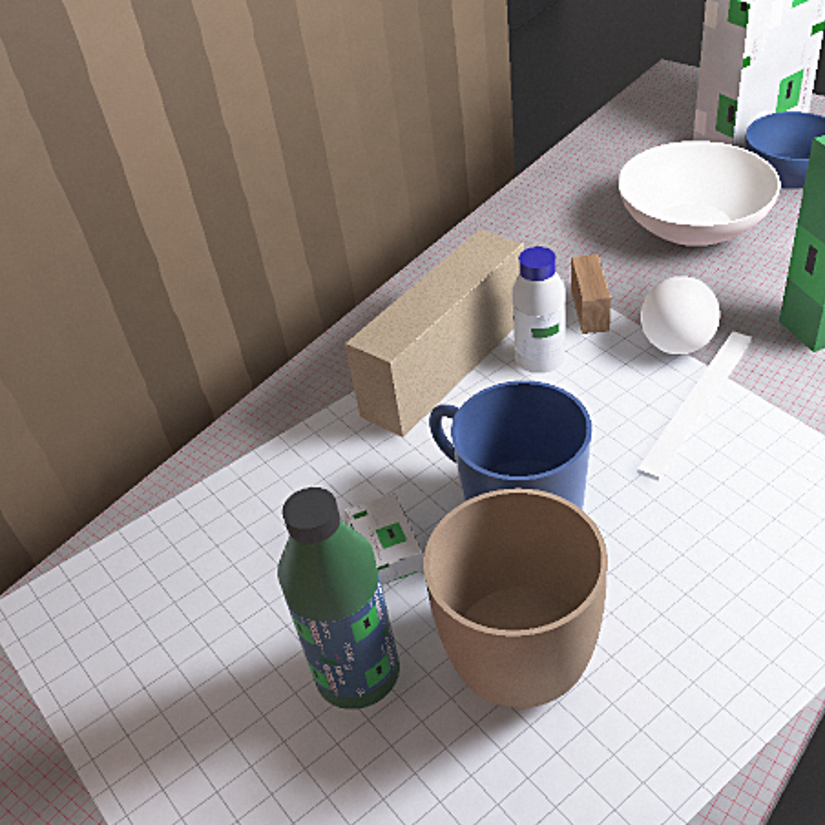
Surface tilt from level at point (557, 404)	86 deg
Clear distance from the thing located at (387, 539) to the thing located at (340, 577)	3.8 cm
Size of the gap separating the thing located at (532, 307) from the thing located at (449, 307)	1.9 cm
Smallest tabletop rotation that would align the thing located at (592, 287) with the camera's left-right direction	88 deg
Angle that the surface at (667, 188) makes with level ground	41 deg
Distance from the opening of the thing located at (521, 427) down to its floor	7.7 cm
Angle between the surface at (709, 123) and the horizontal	90 deg
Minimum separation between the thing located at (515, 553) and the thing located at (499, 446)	2.0 cm
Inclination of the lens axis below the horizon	43 deg
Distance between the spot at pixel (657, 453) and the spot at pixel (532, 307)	15.7 cm
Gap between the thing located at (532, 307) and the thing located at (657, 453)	11.4 cm
